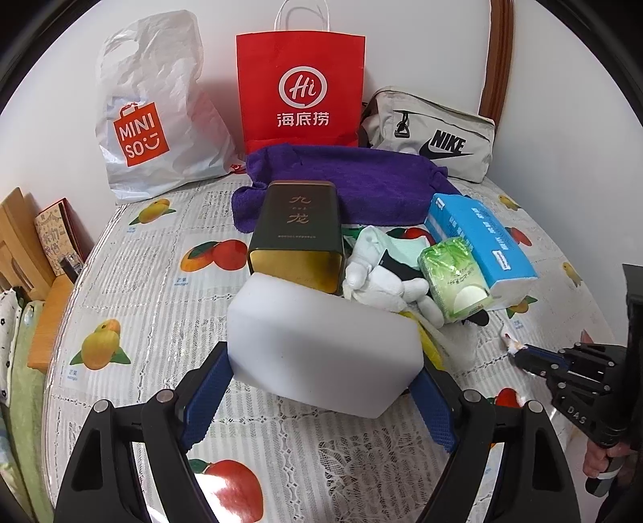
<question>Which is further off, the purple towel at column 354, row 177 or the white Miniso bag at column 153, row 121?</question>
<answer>The purple towel</answer>
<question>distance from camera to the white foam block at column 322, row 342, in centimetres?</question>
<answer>Approx. 8.9 cm</answer>
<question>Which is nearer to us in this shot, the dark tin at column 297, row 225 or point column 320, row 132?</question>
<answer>The dark tin at column 297, row 225</answer>
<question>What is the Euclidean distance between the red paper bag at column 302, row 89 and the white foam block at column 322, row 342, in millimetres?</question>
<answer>Approx. 440 mm</answer>
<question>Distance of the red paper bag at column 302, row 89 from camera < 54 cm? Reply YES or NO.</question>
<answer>YES</answer>
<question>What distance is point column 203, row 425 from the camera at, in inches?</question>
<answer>Approx. 2.8 in</answer>
